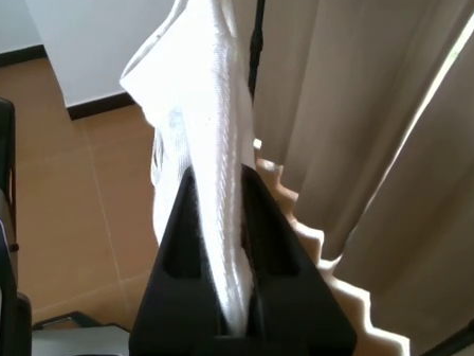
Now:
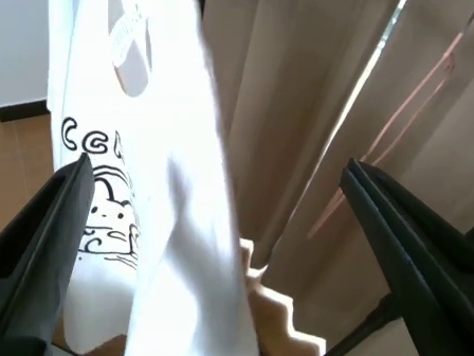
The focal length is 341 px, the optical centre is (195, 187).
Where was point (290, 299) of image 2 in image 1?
[367, 293]
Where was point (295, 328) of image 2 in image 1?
[373, 324]
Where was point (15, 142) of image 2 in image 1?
[85, 139]
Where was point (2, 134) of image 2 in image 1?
[73, 131]
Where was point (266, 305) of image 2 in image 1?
[339, 297]
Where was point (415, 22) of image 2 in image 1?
out of view
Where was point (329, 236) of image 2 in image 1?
[413, 227]
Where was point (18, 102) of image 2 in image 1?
[86, 100]
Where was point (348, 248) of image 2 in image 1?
[437, 241]
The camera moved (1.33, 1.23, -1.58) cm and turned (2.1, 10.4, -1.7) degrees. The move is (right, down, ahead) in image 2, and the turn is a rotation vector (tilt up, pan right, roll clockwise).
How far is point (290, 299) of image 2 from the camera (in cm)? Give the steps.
Same point in image 1: (367, 293)
Lens distortion: small
Without the rotation = (367, 293) rotated by (-2.1, -10.4, 1.7) degrees = (294, 303)
Parallax in x = 294 - 290 = 4 px, too small to triangulate
Depth by eye ≈ 137.4 cm
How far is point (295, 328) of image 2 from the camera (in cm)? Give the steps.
Same point in image 1: (373, 324)
Lens distortion: small
Without the rotation = (373, 324) rotated by (-2.1, -10.4, 1.7) degrees = (298, 332)
Parallax in y = 332 - 328 = 4 px, too small to triangulate
Depth by eye ≈ 133.2 cm
